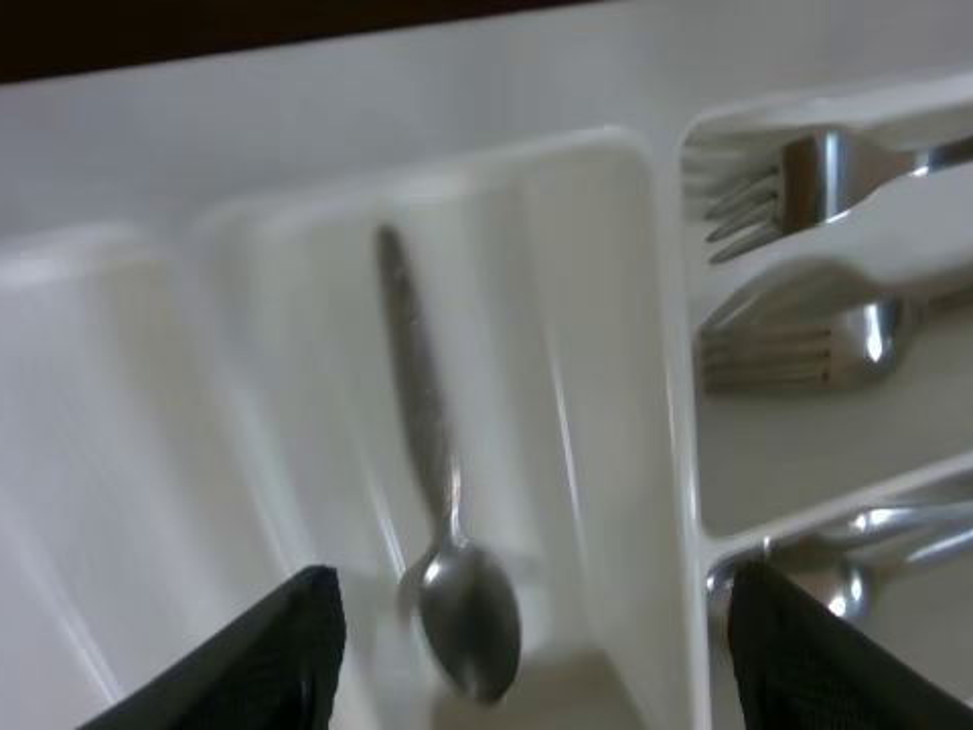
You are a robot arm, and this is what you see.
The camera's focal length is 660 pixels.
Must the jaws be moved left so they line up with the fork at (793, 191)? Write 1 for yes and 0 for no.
0
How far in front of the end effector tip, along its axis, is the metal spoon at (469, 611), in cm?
Approx. 7.7 cm.
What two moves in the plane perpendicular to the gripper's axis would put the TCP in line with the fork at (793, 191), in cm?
Right: 7.0 cm, up: 3.6 cm.
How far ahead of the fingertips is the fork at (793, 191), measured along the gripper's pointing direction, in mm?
Approx. 114 mm.
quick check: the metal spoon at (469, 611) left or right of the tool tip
Left.
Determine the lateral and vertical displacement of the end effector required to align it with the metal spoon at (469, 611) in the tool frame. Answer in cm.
Left: 2.1 cm, down: 8.3 cm.
